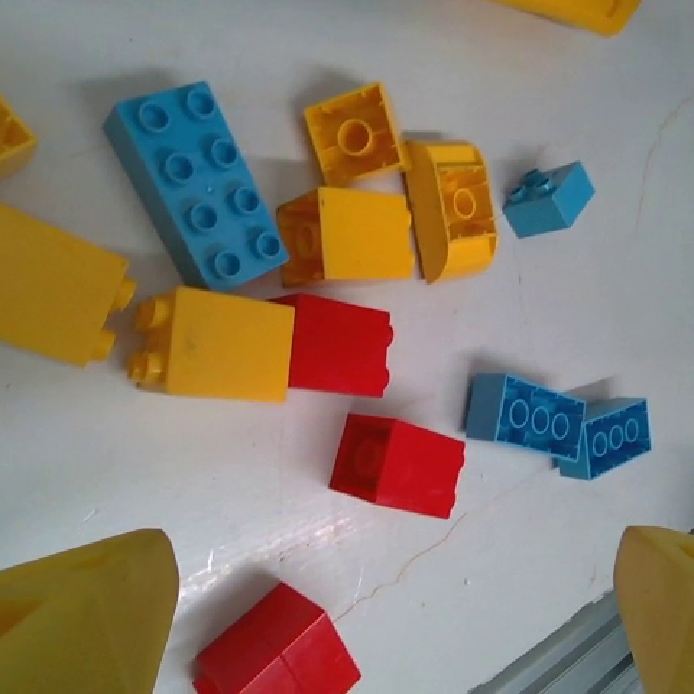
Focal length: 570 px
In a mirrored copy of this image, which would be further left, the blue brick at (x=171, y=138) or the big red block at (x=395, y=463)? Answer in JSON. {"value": "the big red block"}
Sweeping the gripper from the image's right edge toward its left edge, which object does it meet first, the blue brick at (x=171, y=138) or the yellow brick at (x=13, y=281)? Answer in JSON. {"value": "the blue brick"}
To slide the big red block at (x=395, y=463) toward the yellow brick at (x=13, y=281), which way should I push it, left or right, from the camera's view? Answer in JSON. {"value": "left"}
